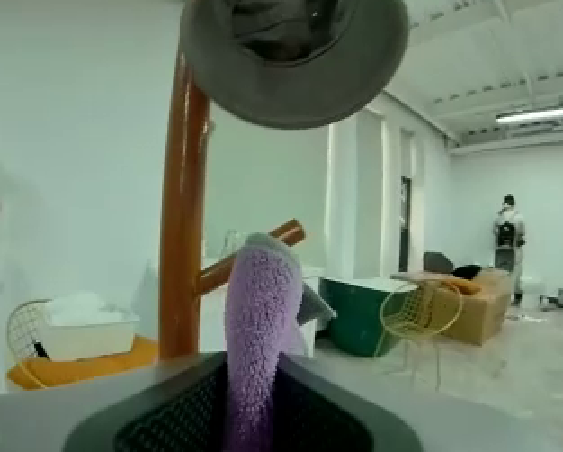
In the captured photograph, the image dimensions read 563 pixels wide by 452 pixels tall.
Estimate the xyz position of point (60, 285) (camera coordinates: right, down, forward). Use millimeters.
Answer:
(-1181, 329, 1169)

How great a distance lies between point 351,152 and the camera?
8.535 ft

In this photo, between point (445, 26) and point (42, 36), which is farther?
point (445, 26)

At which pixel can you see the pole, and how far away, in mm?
(184, 152), 178 mm

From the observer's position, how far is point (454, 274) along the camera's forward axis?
278.5cm

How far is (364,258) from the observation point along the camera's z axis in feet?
9.701

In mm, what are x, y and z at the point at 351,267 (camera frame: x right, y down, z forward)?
(695, 407, 2646)

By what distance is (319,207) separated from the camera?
2562mm

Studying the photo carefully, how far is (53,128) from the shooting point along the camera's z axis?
111.7 cm

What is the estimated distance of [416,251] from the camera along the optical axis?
3532 millimetres

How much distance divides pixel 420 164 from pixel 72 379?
405.7cm

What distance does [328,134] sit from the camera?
2.628m

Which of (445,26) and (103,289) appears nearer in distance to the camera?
(103,289)

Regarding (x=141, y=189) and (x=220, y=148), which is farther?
(x=220, y=148)

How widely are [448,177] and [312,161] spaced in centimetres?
289.4

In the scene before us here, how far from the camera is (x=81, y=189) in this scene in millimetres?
1239

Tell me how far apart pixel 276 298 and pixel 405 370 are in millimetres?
2209

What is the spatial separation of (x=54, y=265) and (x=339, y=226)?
7.456 ft

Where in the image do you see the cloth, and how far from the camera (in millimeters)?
[243, 422], 81 millimeters
